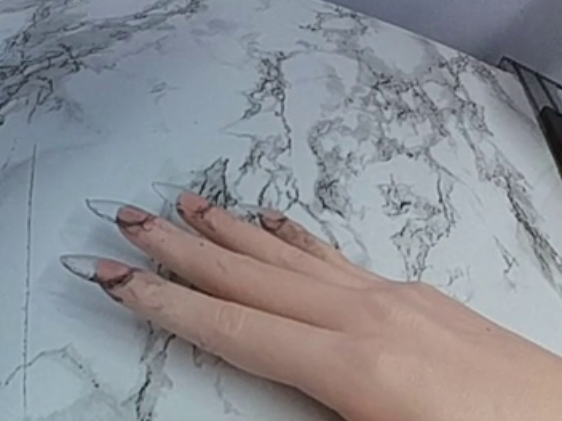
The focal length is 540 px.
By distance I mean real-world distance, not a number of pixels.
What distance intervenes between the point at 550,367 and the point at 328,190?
5.10 inches

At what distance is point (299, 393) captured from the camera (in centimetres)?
16.6

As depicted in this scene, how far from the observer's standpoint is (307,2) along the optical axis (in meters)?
0.46

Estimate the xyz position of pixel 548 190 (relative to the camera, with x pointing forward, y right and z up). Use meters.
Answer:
(0.327, 0.176, 0.017)

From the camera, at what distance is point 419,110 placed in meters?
0.35

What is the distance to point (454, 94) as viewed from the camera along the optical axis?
1.291ft

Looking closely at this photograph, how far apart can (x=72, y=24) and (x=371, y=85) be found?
0.20m

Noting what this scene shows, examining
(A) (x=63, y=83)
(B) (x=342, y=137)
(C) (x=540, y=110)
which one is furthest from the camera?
(C) (x=540, y=110)

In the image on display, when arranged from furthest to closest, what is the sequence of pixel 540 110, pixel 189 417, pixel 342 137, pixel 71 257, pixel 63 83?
pixel 540 110 → pixel 342 137 → pixel 63 83 → pixel 71 257 → pixel 189 417

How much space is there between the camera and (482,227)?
26.8 cm

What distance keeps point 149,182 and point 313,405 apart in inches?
4.56

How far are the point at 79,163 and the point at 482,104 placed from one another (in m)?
0.31

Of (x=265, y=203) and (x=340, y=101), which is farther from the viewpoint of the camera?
(x=340, y=101)

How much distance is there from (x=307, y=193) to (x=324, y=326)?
3.86 inches

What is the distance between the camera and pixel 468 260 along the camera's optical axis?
24.3cm

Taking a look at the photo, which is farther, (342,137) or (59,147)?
(342,137)

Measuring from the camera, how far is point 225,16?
1.269 feet

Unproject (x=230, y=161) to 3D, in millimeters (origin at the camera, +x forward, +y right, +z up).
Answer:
(249, -23, 23)

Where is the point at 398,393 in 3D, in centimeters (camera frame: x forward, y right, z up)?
(14.1, 3.3, -5.0)

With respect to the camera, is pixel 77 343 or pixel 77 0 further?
pixel 77 0

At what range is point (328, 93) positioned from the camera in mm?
330

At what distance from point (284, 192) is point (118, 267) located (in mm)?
102

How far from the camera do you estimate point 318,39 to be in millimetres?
398
